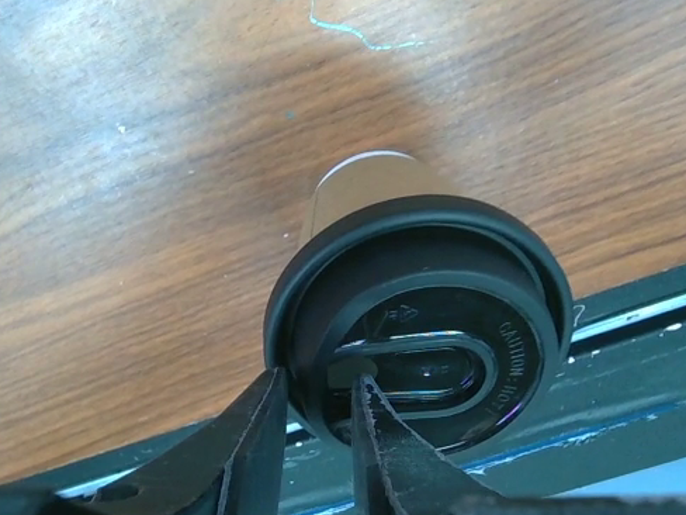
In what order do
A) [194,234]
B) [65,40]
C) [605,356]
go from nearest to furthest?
1. [65,40]
2. [194,234]
3. [605,356]

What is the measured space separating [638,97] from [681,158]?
0.126ft

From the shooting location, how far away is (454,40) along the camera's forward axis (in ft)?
0.692

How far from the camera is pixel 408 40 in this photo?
209mm

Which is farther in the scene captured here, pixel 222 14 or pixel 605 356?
pixel 605 356

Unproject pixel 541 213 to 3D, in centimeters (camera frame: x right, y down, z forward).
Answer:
(9.1, -2.0, 25.1)

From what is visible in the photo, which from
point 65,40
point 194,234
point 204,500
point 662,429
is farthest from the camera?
point 662,429

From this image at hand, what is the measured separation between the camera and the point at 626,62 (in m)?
0.220

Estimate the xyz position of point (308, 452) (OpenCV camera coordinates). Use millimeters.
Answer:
(-20, 114, 315)

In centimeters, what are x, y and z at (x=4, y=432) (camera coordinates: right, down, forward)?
(-18.4, 9.5, 29.0)

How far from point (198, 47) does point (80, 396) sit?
18.8 cm

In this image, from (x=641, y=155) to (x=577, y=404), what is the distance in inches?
5.83

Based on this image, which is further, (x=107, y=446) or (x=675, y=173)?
(x=107, y=446)

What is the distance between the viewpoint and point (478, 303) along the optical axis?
0.447 feet

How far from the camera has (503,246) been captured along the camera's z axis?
140 mm

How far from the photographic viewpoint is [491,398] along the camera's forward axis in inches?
5.98

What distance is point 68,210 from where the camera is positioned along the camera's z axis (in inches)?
9.10

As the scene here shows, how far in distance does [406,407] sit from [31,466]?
26.0 cm

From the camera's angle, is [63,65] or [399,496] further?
[63,65]

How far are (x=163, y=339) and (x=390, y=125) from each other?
14.9 centimetres

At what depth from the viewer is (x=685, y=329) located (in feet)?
0.957

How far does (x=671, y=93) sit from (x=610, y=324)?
0.395 ft

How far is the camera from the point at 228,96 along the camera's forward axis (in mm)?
214
